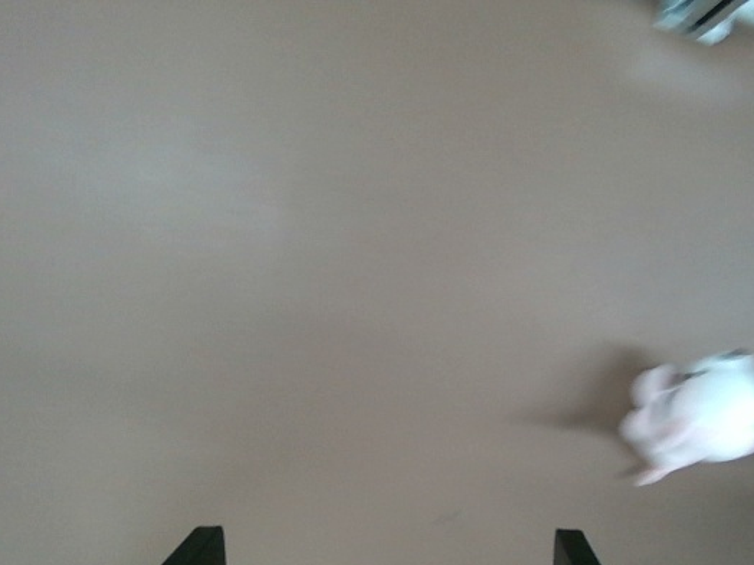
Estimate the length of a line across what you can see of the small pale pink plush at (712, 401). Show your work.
Actual size ≈ 10.7 cm
Endpoints: (701, 359), (729, 460)
Size in pixels = √((729 - 701)² + (460 - 359)²) = 105 px
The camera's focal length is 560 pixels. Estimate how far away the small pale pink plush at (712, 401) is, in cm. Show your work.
Depth = focal length · actual size / size in pixels = 560 · 10.7 / 105 = 57.1 cm
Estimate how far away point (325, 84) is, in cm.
62.6
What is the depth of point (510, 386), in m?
0.686
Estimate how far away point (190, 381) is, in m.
0.662
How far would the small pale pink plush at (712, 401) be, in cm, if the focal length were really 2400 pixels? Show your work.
Depth = focal length · actual size / size in pixels = 2400 · 10.7 / 105 = 244.6 cm
